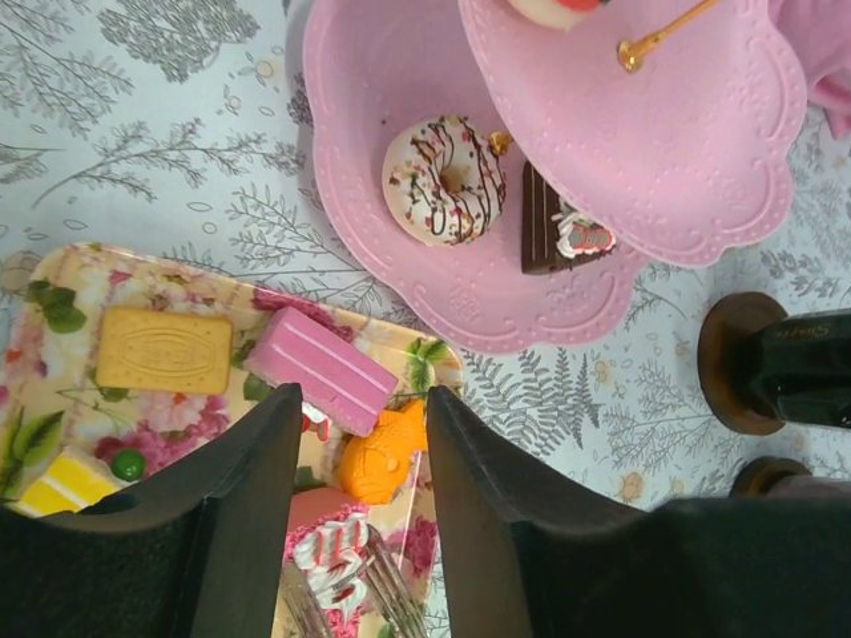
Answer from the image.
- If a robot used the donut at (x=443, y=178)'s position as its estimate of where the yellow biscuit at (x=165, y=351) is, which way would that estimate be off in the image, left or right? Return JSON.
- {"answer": "right"}
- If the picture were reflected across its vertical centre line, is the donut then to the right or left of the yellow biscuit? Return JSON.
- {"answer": "left"}
